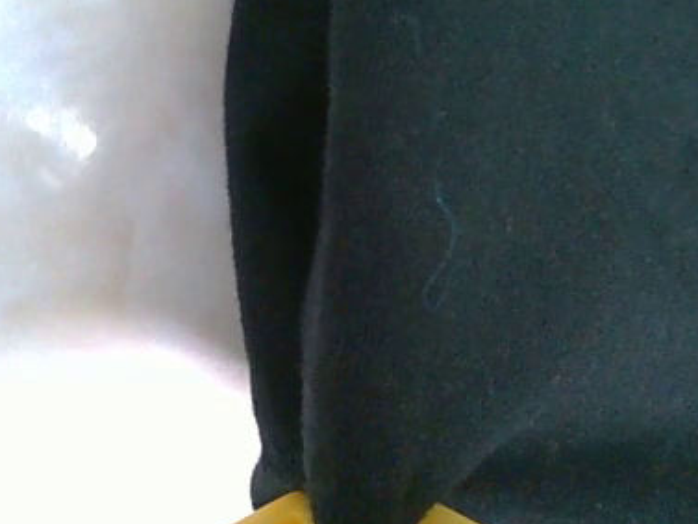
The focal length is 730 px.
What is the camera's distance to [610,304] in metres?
0.15

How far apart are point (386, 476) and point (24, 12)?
0.08 metres

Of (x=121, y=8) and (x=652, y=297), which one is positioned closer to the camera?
(x=121, y=8)

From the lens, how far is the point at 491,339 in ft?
0.44

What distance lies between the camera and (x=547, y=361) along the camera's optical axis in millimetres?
145

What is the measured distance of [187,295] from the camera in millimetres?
119

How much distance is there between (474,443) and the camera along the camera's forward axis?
13.2 centimetres

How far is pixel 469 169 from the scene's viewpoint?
130mm

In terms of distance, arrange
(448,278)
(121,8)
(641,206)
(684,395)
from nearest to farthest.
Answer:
(121,8), (448,278), (641,206), (684,395)

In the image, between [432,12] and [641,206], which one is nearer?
[432,12]

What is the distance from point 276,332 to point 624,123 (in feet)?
0.27

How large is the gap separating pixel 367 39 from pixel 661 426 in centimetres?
11.6

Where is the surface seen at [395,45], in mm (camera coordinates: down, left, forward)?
(-35, -7, 118)

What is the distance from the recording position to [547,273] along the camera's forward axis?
0.14m

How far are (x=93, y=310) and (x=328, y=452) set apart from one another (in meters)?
0.05

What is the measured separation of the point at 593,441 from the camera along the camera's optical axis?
0.528ft

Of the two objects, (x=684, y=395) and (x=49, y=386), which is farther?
(x=684, y=395)

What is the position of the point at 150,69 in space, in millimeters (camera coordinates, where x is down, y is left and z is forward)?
(-29, 29, 108)

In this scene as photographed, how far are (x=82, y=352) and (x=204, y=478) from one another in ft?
0.11

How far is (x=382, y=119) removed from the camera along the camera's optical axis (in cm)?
11.8

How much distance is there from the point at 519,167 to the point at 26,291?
0.09 metres

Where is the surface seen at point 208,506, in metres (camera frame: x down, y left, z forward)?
(0.044, 0.025, 0.131)

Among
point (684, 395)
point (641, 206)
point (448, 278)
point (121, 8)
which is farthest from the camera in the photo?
point (684, 395)
